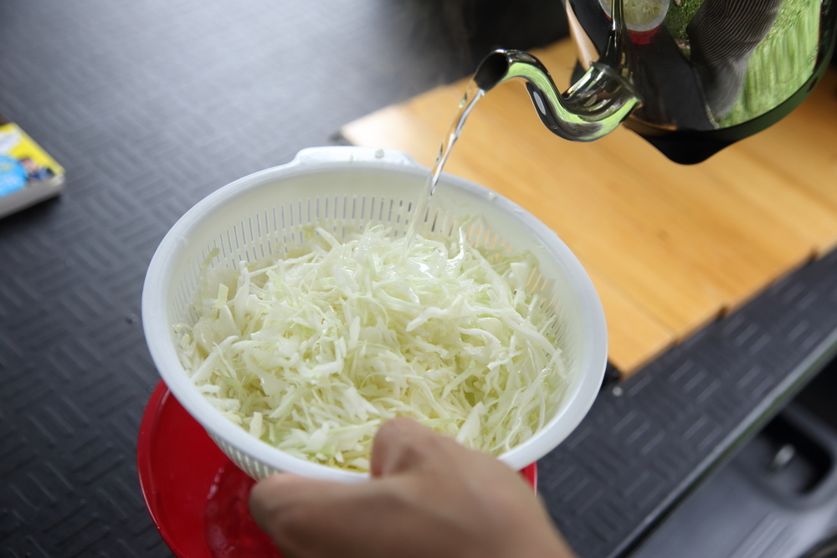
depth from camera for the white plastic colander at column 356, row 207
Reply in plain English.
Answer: It's about 55.3 cm away.
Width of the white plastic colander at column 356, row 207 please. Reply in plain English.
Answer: Somewhere near 22.9 cm.
